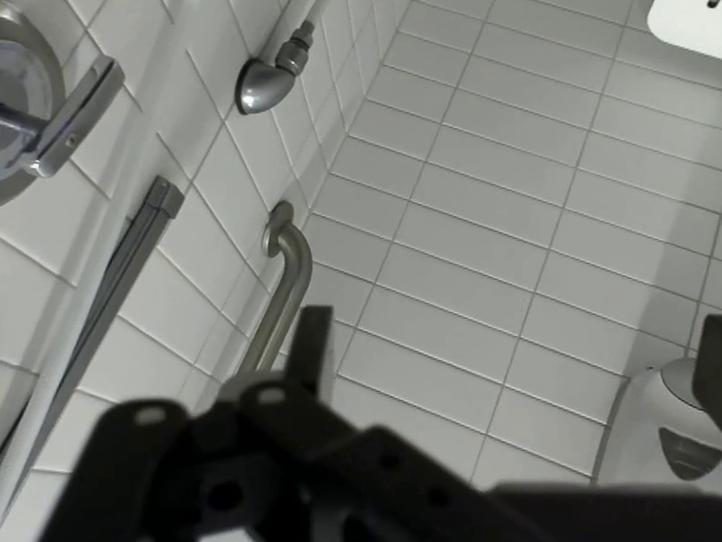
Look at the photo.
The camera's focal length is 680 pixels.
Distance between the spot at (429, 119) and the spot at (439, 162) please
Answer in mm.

88 millimetres.

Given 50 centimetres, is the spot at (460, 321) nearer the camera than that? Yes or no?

No.

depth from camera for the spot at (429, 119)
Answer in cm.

113.4 centimetres.

